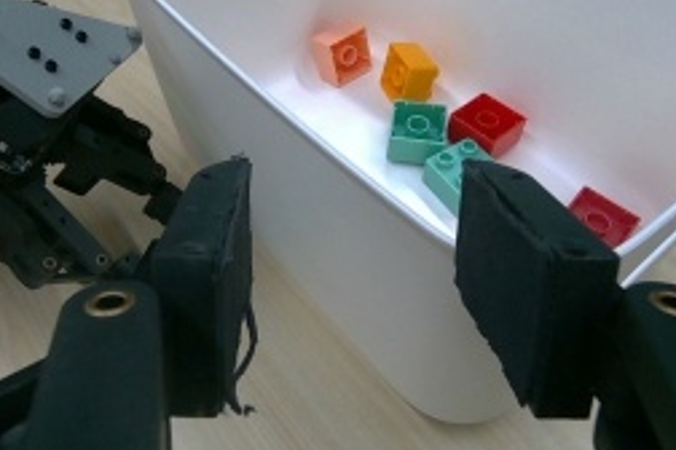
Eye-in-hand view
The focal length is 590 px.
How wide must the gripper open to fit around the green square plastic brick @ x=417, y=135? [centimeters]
Approximately 3.1 centimeters.
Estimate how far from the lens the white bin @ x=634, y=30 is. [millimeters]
Approximately 263 millimeters.
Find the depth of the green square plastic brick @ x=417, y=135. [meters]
Approximately 0.334 meters.
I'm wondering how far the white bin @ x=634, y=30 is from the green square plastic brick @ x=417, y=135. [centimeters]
Approximately 11.9 centimeters.
